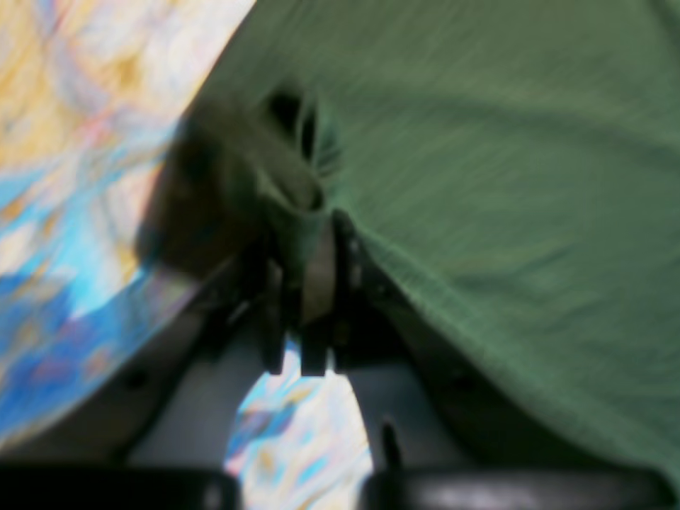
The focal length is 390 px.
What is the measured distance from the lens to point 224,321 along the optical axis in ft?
0.251

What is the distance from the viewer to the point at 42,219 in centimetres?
14.6

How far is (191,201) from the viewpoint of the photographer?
16.3 centimetres

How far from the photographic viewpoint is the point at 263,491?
18.1 centimetres

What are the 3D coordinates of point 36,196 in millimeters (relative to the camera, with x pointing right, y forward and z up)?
(-123, 145, 24)

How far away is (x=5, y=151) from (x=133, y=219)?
53mm

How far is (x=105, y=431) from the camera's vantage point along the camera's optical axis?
0.051 m

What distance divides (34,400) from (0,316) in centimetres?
3.5

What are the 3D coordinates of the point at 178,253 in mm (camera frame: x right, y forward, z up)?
(-69, 160, 1)

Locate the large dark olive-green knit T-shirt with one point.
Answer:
[522, 212]

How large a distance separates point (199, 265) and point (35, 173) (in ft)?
0.244

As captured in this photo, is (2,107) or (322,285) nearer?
(322,285)

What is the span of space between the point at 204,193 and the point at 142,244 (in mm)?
35

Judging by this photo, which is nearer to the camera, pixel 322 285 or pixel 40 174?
pixel 322 285

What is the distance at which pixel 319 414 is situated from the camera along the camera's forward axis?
198 mm

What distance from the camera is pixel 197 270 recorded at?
161 millimetres

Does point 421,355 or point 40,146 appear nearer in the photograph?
point 421,355

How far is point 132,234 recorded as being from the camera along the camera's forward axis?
0.161 metres
